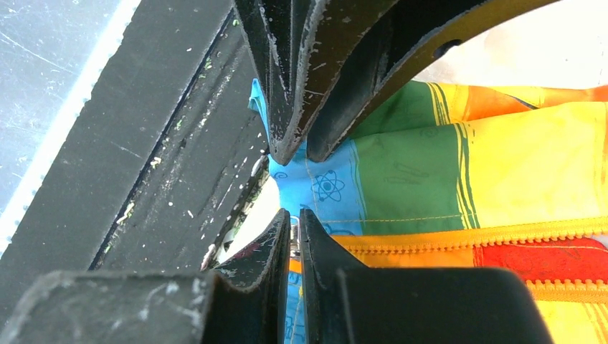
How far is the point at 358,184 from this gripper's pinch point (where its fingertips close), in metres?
0.035

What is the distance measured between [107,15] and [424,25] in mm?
194

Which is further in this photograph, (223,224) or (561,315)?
(223,224)

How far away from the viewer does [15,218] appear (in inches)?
7.47

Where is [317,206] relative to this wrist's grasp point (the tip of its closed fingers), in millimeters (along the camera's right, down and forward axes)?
(11, -3, 16)

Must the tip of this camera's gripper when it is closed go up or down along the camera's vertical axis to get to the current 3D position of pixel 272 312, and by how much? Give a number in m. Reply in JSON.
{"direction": "down", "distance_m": 0.017}

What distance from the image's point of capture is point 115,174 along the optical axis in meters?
0.186

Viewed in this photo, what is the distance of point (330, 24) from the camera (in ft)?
0.240

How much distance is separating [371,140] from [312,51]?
7.8cm

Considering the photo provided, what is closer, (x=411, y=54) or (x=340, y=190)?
(x=411, y=54)

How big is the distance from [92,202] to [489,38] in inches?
10.10

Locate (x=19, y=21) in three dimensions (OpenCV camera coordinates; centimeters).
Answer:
(-17.9, -9.6, 19.3)

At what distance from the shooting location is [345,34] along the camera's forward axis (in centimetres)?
7.8

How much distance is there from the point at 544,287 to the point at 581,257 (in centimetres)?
2.3

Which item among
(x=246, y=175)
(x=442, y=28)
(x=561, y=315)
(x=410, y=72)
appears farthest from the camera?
(x=246, y=175)

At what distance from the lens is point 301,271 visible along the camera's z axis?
0.160 metres

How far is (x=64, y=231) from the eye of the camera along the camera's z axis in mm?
187

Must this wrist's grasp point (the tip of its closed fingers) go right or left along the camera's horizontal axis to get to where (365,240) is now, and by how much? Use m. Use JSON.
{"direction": "right", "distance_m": 0.035}

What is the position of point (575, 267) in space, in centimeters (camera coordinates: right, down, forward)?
(12.1, 4.2, 13.7)

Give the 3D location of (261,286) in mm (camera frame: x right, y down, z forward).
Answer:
(-9, 23, 64)

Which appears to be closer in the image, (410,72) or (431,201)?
(410,72)

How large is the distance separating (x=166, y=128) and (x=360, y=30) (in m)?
0.147

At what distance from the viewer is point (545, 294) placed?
13.4 cm

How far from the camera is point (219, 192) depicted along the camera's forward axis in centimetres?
18.7

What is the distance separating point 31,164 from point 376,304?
0.237 meters

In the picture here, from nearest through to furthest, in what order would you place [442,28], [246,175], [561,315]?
1. [442,28]
2. [561,315]
3. [246,175]

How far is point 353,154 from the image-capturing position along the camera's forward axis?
0.153 m
